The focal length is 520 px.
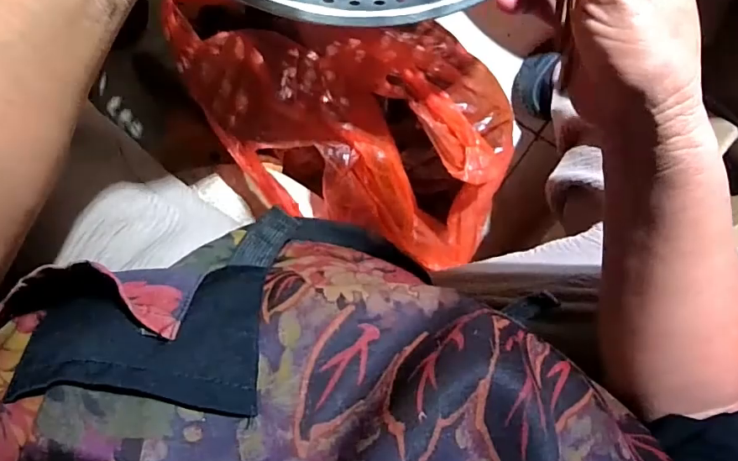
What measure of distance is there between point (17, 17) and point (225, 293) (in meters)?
0.13

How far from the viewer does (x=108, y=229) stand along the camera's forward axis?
30.4cm

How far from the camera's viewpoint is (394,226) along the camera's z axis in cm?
53.5

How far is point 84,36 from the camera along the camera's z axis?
15.1 cm

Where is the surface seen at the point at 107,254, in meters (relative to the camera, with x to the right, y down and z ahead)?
(-0.164, 0.022, 0.301)

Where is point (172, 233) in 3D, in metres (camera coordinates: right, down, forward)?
(-0.146, 0.007, 0.372)

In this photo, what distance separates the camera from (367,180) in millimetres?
500

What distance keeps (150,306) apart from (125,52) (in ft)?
1.70

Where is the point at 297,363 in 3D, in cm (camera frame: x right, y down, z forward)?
(-2.3, 4.6, 17.3)

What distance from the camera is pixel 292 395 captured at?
168 millimetres

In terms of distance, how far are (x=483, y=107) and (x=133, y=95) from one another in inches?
17.27

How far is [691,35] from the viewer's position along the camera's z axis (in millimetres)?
171

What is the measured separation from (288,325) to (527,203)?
2.104 feet

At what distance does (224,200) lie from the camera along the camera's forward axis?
0.48 metres

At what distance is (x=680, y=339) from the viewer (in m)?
0.23

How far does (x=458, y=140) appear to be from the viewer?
47.5 centimetres
